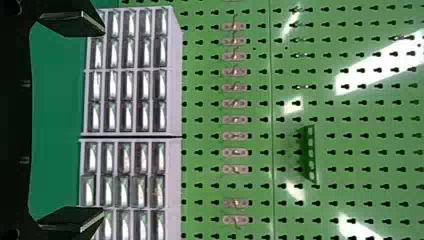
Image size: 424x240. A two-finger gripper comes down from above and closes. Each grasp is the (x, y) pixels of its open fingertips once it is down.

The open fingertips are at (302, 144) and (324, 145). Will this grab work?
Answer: Yes

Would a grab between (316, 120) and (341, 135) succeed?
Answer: No

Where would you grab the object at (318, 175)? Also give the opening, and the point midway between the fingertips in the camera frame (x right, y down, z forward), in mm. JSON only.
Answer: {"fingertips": [[301, 147], [326, 161]], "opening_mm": 79, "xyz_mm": [281, 90, 599]}

